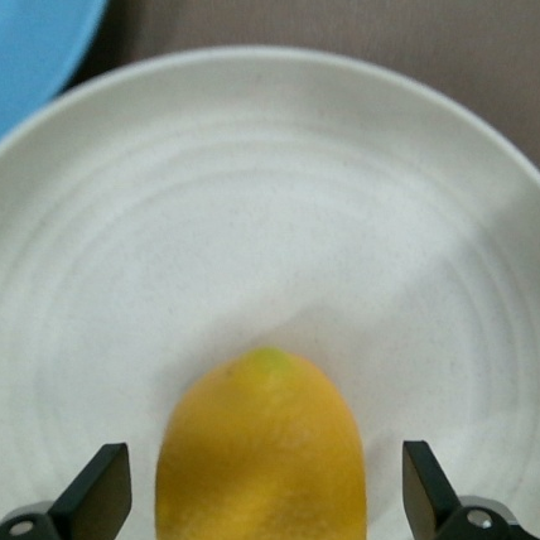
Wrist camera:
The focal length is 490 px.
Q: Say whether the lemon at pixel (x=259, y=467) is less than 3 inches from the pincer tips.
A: Yes
